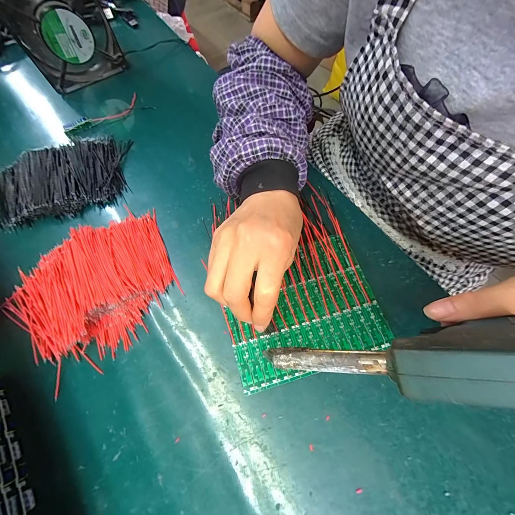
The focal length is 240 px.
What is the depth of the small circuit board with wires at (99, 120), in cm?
35.9
